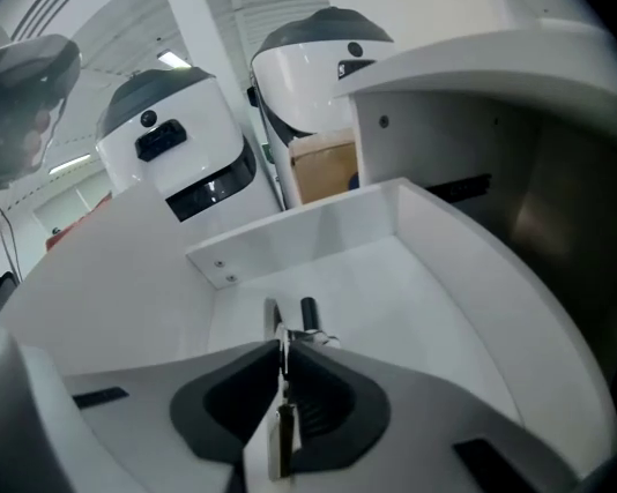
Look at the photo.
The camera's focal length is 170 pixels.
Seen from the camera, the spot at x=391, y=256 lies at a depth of 0.215 metres.
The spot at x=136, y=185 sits 0.134 metres from the camera.
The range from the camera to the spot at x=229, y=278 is 0.234 metres.
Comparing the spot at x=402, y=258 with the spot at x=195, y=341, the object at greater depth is the spot at x=402, y=258.
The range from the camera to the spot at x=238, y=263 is 0.221 metres.
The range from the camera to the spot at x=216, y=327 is 0.196 metres.
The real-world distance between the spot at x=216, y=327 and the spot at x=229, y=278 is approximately 0.071 metres.
